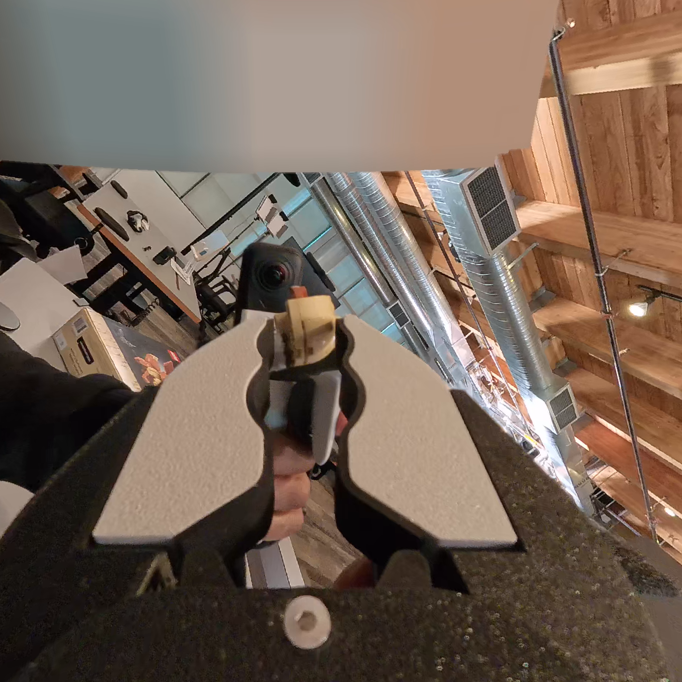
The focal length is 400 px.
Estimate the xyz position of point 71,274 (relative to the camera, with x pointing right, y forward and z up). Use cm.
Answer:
(-132.3, 180.3, 31.8)

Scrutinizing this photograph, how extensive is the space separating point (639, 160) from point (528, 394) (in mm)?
2656

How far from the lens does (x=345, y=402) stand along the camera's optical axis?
0.345 feet

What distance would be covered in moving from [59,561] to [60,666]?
17 millimetres

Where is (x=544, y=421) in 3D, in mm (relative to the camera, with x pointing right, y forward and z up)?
(2331, 4897, -970)

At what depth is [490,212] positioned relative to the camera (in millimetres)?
3073

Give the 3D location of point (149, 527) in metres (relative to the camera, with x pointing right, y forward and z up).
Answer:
(-0.031, 0.061, -0.030)

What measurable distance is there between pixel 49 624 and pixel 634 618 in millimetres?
79

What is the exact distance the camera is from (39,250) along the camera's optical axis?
2.025 metres

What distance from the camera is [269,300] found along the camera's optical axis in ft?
0.929

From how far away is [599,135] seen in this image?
284.6cm

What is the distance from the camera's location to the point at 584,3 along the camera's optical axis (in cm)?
236.2

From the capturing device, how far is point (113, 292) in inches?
76.60

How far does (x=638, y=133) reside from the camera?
8.614 feet

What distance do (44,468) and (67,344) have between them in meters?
0.470

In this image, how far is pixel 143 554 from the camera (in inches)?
2.25
